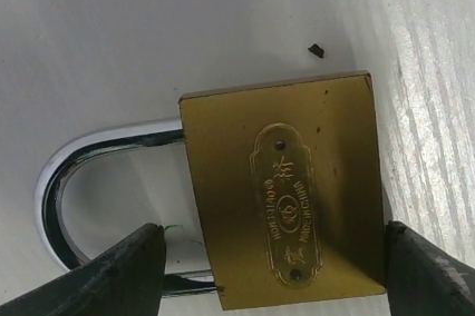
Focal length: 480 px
Would shoving the steel shackle at (x=61, y=188) leftward bring it closer to the middle of the picture?
(1) no (2) yes
(1)
Seen from the reverse side of a transparent slide of this photo, which side of the brass padlock at (x=284, y=188) is the steel shackle at (x=61, y=188) on: right or left?
(1) right (2) left
(1)
